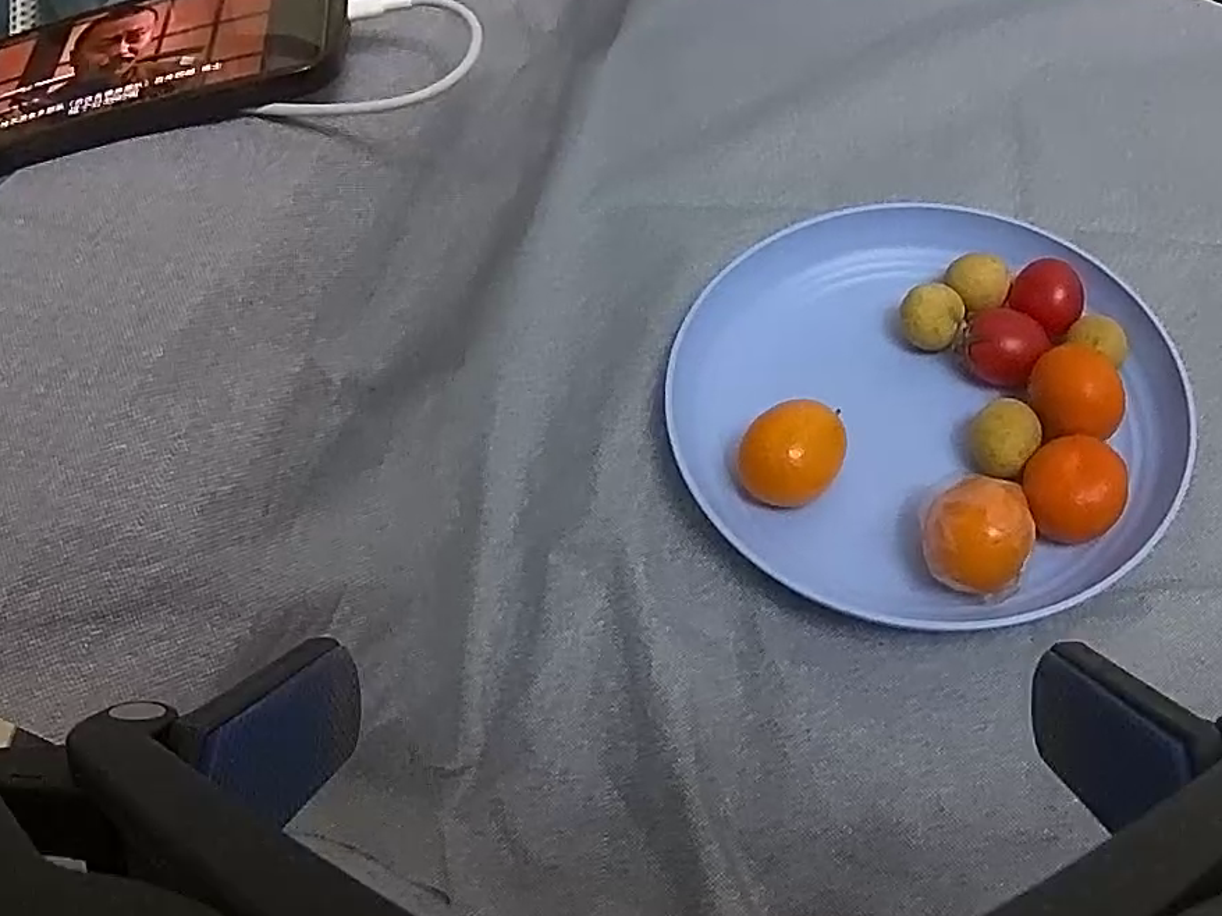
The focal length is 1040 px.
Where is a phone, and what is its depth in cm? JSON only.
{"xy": [248, 38], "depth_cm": 29.6}
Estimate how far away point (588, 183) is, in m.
0.476
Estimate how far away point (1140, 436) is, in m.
0.354
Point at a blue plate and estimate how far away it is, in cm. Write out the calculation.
Position in the image: (798, 320)
Edges: (667, 416), (1193, 416)
Span in the image = 1193 - 667 = 526 px
Physical span: about 19.1 cm
Depth = focal length * physical span / span in the image = 1040 * 19.1 / 526 = 37.8 cm
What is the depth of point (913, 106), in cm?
49.5
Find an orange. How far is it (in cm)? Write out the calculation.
Position in the image: (798, 446)
Edges: (738, 453), (845, 453)
Span in the image = 845 - 738 = 107 px
Physical span: about 3.7 cm
Depth = focal length * physical span / span in the image = 1040 * 3.7 / 107 = 36.0 cm
